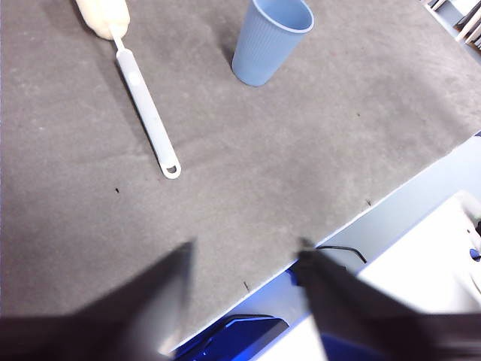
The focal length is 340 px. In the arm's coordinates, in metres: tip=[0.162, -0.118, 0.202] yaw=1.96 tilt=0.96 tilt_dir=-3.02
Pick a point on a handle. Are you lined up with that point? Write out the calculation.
Handle: at (162, 147)
Where the gripper would land if it went straight down: (162, 330)
Offset right in the picture ~ -0.026 m
Offset up in the picture ~ 0.177 m
Picture right, in the arm's axes = (cos(yaw), sin(yaw)) = (cos(1.96), sin(1.96)) = (-0.379, 0.925)
Picture up, in the arm's axes = (-sin(yaw), cos(yaw)) = (-0.925, -0.379)
Move = offset right * picture right + offset up * picture up = -0.026 * (-0.379, 0.925) + 0.177 * (-0.925, -0.379) = (-0.154, -0.091) m
New position = tip + move = (0.162, -0.118) + (-0.154, -0.091) = (0.008, -0.209) m
Length of the move = sqrt((-0.154)**2 + (-0.091)**2) = 0.179 m
Lined up (within 0.02 m)? 0.179 >= 0.02, so no
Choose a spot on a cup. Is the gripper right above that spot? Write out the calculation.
Cup: at (276, 24)
Where the gripper would land if it went straight down: (162, 330)
Offset right in the picture ~ 0.071 m
Offset up in the picture ~ 0.307 m
Picture right, in the arm's axes = (cos(yaw), sin(yaw)) = (cos(1.96), sin(1.96)) = (-0.379, 0.925)
Picture up, in the arm's axes = (-sin(yaw), cos(yaw)) = (-0.925, -0.379)
Move = offset right * picture right + offset up * picture up = 0.071 * (-0.379, 0.925) + 0.307 * (-0.925, -0.379) = (-0.311, -0.051) m
New position = tip + move = (0.162, -0.118) + (-0.311, -0.051) = (-0.149, -0.169) m
Length of the move = sqrt((-0.311)**2 + (-0.051)**2) = 0.315 m
Lined up (within 0.02 m)? 0.315 >= 0.02, so no
